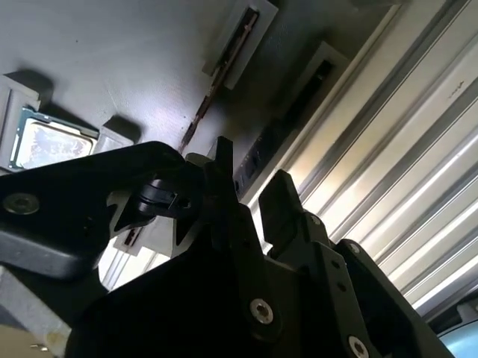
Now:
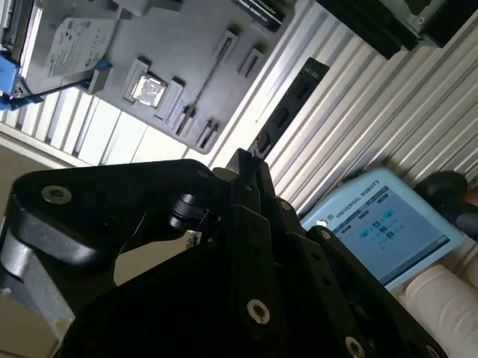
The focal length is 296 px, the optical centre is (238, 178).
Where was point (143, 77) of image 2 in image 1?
[30, 122]
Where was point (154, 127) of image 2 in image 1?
hidden
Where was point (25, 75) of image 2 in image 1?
out of view
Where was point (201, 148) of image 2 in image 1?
hidden
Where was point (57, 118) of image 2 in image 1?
out of view
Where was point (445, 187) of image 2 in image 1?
out of view
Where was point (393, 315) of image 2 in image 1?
on the gripper
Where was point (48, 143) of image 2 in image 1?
out of view
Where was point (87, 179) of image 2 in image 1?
on the gripper
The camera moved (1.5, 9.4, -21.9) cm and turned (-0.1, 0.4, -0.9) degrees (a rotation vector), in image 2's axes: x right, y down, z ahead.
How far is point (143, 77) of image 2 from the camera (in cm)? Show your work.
Match in image 1: (30, 122)
Lens distortion: small
Without the rotation = (30, 122) rotated by (0.1, -0.4, 0.9) degrees = (28, 118)
Disparity in x = 28 - 143 = -115 px
Pixels from centre = 28 - 238 = -210 px
Depth = (focal length · move right - pixels from centre · move ahead) / disparity = (296 · 1.5 - (-210) · (-21.9)) / (-115) = (444 - 4599) / (-115) = -4155 / (-115) = 36.1 cm
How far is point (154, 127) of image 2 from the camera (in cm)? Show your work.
Match in image 1: hidden, so can't triangulate
Depth by eye ≈ 40.2 cm
